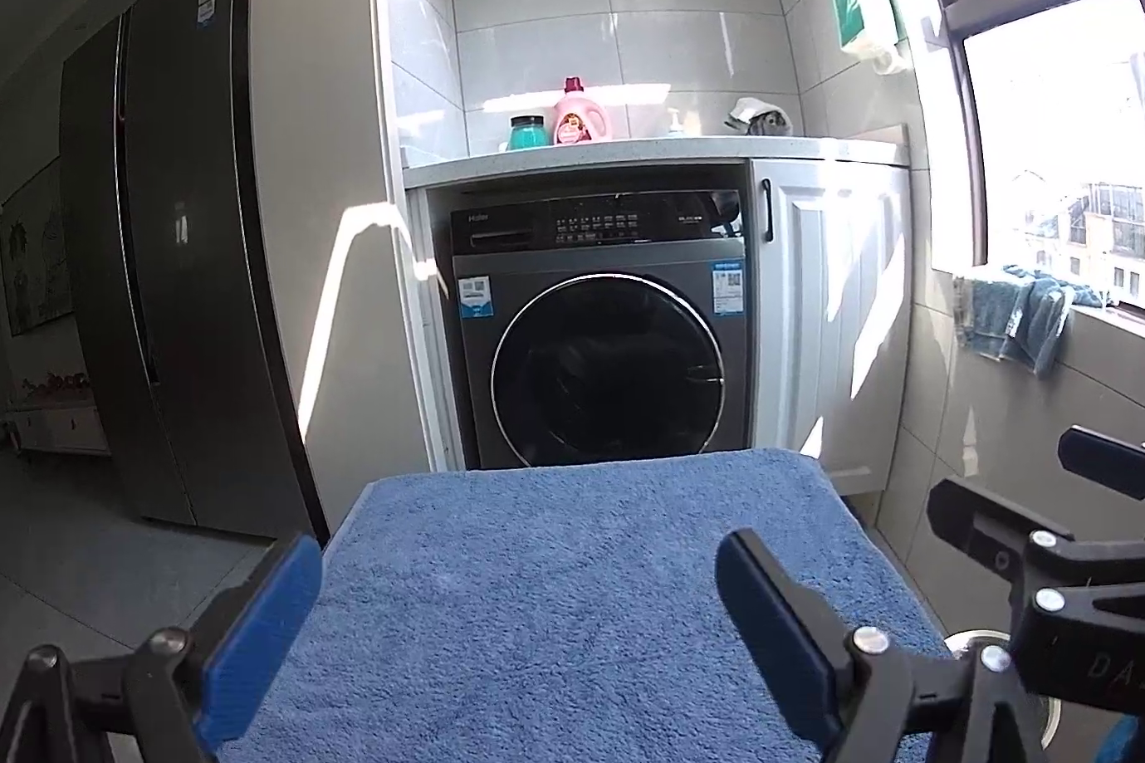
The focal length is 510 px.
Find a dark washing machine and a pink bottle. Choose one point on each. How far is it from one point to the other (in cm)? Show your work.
Dark washing machine: pixel (607, 315), depth ≈ 97.4 cm
Pink bottle: pixel (579, 119), depth ≈ 135.9 cm
Difference in the image plane ≈ 65.5 cm
Depth difference = 135.9 - 97.4 = 38.5 cm
Total distance = √(difference in the image plane² + depth difference²) = √(65.5² + 38.5²) = 76.0 cm
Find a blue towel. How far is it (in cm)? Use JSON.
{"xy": [519, 696], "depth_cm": 32.8}
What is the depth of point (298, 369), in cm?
106.8
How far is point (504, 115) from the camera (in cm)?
147.6
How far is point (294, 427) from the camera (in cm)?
117.0
